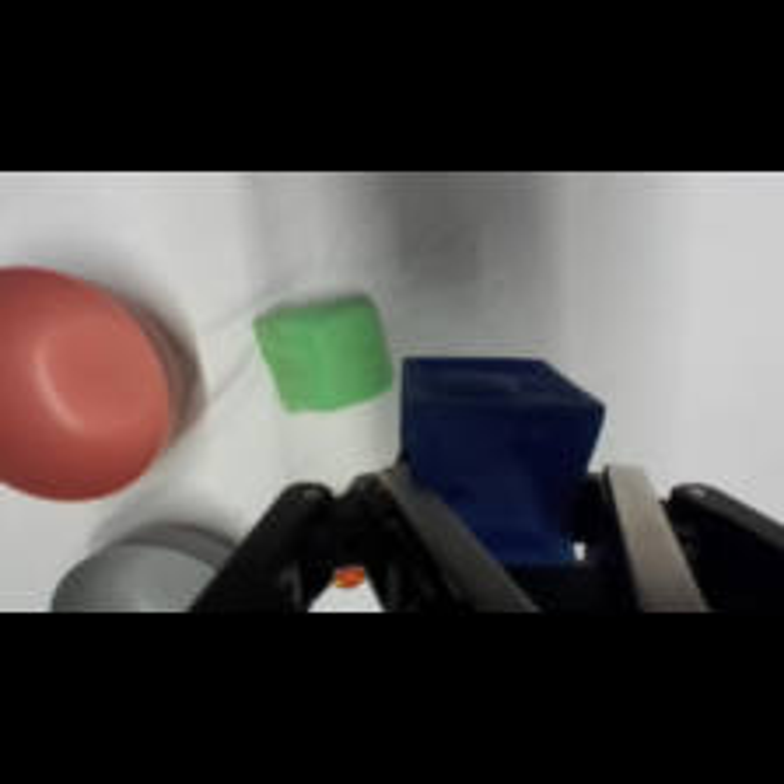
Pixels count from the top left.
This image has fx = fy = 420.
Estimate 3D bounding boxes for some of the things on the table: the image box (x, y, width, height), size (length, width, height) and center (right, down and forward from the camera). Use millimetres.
green cube: [256, 298, 136, 115]; [97, 78, 41]; [-52, -28, 327] mm

